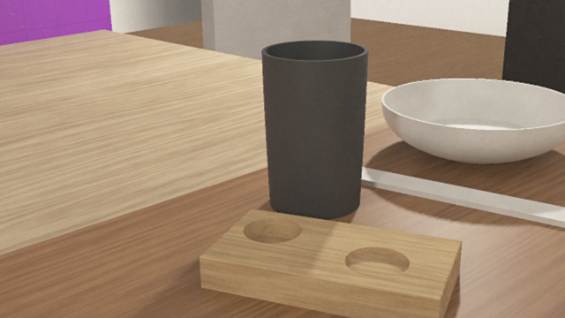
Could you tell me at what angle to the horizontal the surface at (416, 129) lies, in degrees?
81°

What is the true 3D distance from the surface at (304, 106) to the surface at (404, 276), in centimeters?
10 centimetres

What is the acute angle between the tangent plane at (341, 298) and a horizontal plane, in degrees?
90°

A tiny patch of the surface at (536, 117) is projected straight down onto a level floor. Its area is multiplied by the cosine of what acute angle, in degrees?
43°

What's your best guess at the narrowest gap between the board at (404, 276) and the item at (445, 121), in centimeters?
10 centimetres

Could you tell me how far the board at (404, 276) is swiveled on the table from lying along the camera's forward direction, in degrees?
68°

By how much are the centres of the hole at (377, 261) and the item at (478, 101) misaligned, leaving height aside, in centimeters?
19 centimetres

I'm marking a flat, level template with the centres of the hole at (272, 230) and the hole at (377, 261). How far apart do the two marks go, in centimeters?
5 centimetres

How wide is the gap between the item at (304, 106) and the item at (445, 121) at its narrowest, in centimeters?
5 centimetres

